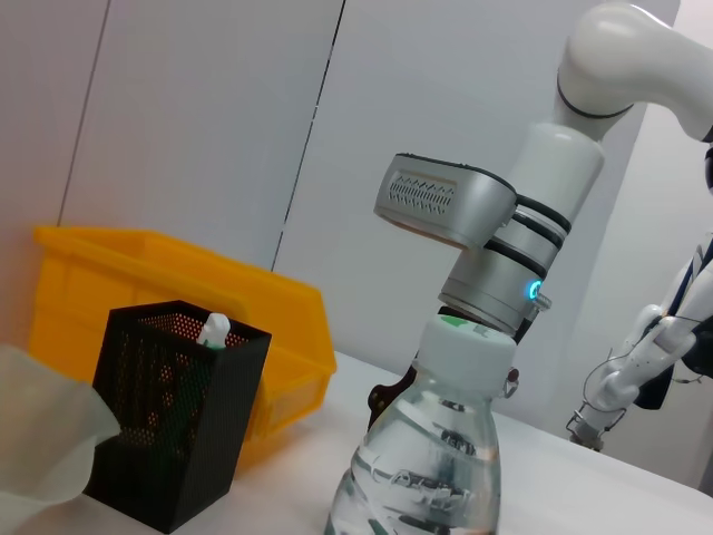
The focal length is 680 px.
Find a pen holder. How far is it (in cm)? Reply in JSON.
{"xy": [179, 396], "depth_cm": 37.6}
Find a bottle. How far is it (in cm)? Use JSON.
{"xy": [425, 473], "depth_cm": 22.0}
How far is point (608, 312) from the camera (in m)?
2.263
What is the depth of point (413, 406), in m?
0.232
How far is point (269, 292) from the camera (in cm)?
59.0
